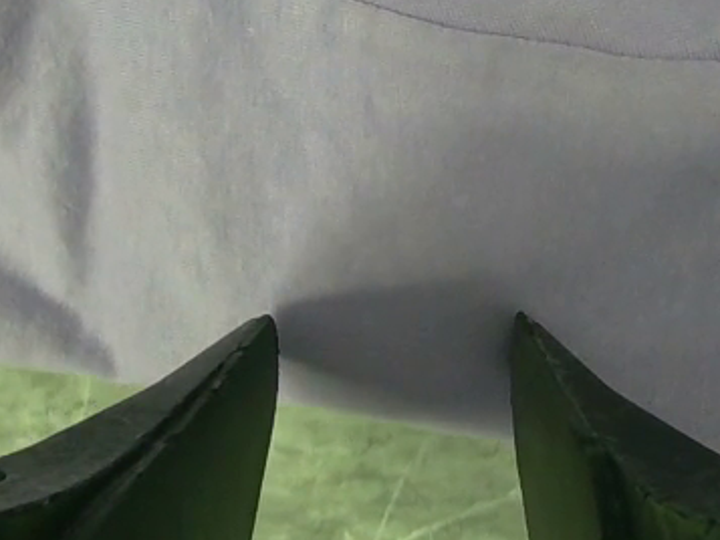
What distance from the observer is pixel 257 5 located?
0.137 m

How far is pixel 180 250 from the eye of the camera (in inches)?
6.32

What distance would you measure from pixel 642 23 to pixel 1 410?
16.5cm

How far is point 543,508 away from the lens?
0.353 ft

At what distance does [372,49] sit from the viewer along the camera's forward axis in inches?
5.28

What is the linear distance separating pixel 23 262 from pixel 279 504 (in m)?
0.077

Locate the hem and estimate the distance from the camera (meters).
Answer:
(404, 266), 0.148 meters

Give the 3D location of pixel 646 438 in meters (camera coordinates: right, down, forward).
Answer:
(0.032, 0.019, 0.088)

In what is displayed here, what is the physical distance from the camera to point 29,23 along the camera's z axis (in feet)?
0.492

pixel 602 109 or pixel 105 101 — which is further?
pixel 105 101

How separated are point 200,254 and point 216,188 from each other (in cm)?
1.5

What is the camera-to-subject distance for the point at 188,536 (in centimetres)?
9.8

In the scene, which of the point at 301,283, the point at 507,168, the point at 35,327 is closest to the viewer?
the point at 507,168

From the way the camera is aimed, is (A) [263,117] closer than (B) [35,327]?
Yes

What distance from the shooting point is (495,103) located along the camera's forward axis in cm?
13.1

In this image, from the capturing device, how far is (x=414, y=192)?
14.1 cm

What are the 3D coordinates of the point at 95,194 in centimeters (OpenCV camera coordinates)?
(-5.2, -1.5, 16.0)

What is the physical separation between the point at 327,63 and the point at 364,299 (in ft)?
0.148
